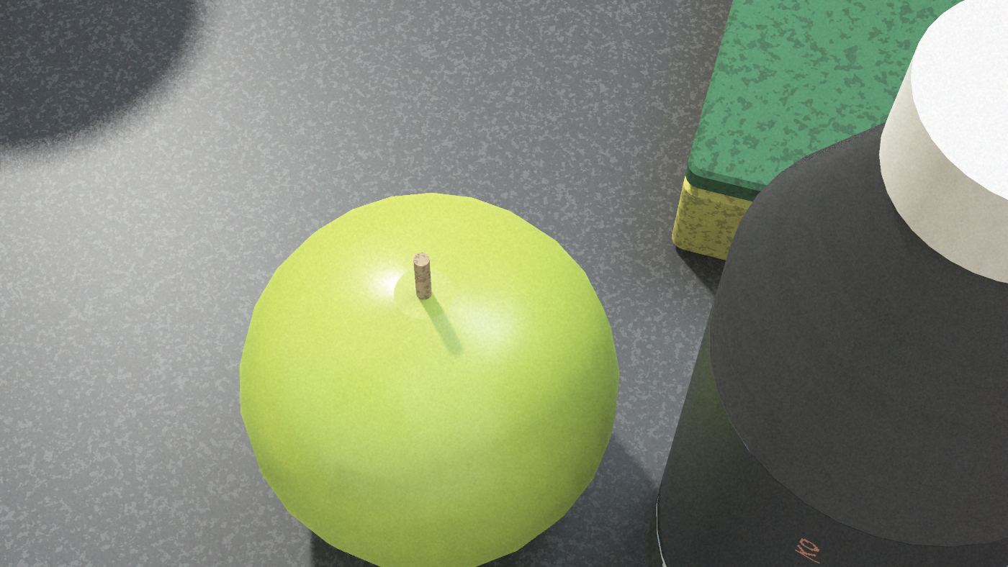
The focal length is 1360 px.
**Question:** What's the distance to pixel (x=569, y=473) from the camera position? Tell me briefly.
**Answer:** I'd estimate 224 mm.

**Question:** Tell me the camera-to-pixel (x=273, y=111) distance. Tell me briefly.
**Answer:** That's 312 mm.

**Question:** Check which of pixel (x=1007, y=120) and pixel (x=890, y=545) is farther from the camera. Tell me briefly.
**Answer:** Pixel (x=890, y=545) is the more distant one.

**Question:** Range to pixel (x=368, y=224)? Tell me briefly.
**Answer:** About 228 mm from the camera.

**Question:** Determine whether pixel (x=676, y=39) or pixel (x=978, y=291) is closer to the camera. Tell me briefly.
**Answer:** Should be pixel (x=978, y=291).

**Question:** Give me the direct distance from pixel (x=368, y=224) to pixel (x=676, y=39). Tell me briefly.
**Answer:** Around 126 mm.

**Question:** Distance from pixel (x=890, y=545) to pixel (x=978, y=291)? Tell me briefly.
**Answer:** roughly 43 mm

